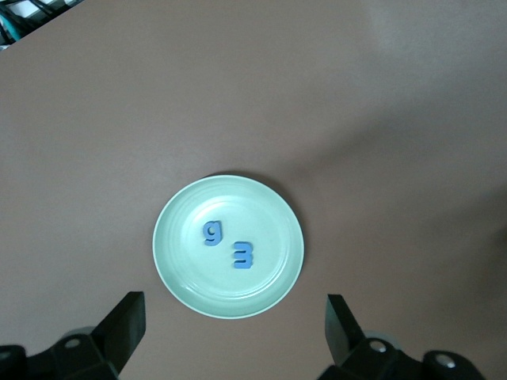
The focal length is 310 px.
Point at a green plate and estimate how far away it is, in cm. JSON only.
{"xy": [230, 245], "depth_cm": 42.7}
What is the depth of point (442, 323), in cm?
44.0
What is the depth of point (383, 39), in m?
0.38
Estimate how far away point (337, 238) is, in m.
0.42
